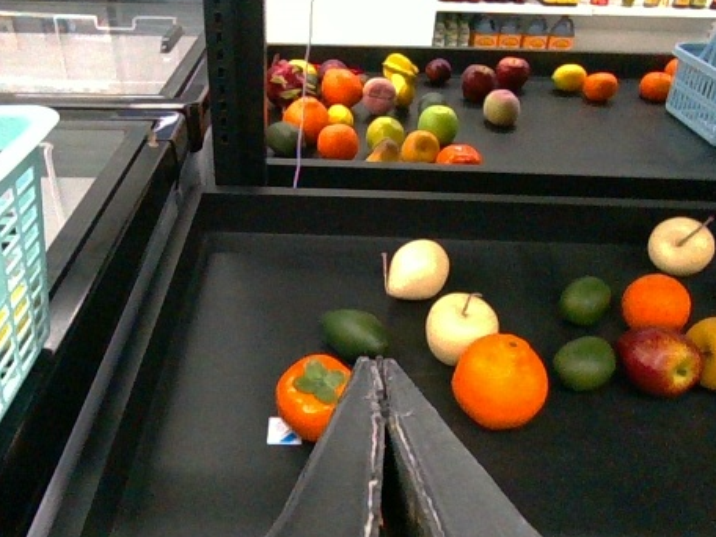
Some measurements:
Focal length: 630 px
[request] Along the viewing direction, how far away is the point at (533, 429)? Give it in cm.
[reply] 69
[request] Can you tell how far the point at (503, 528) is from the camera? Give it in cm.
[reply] 7
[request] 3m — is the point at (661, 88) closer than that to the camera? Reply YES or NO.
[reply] YES
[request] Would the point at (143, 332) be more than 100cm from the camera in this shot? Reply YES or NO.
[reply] NO
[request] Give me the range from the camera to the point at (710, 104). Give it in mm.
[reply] 1422
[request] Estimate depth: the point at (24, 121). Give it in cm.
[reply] 43
